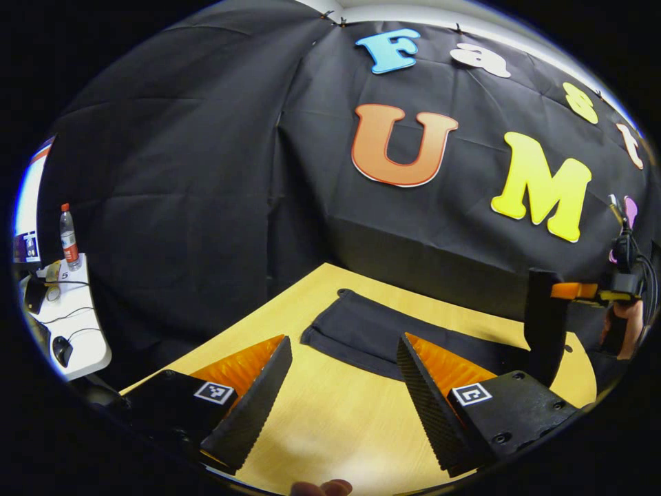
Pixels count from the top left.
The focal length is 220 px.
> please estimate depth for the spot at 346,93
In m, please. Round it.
0.58 meters
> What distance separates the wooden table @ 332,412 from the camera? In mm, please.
243 millimeters
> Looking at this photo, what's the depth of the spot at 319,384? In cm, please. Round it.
30 centimeters
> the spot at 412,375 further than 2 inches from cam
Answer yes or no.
yes
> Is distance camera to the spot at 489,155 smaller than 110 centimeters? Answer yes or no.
yes
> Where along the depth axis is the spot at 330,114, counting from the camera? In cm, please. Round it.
62 centimeters
